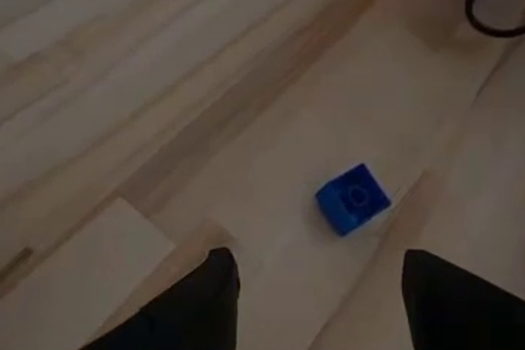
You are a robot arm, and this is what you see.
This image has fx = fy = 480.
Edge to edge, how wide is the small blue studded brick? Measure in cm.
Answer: 3.9 centimetres.
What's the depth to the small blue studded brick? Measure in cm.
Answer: 29.5 centimetres.
